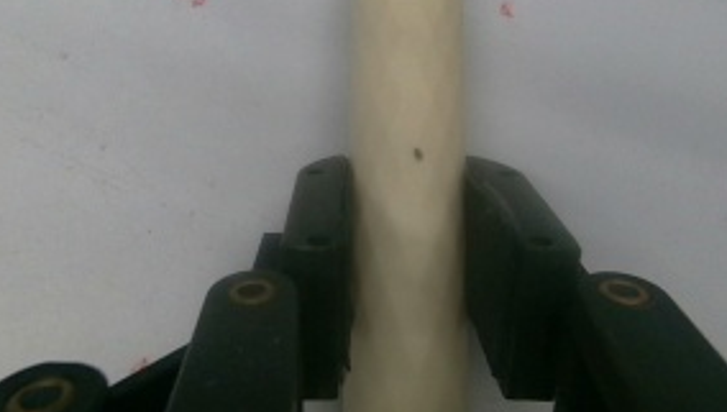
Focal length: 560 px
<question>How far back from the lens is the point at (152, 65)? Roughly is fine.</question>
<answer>122 millimeters.</answer>
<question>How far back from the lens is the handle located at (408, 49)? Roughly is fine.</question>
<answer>93 millimeters.</answer>
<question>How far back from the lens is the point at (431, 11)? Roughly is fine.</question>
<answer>94 millimeters.</answer>
